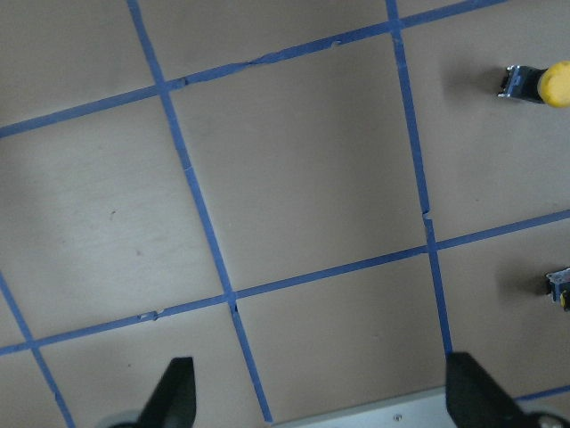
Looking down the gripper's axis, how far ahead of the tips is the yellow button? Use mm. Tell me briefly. The yellow button is 198 millimeters ahead.
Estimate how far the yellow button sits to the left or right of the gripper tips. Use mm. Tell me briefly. 213 millimeters to the right, roughly.
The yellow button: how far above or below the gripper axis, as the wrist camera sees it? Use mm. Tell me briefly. I'd say 153 millimeters up.
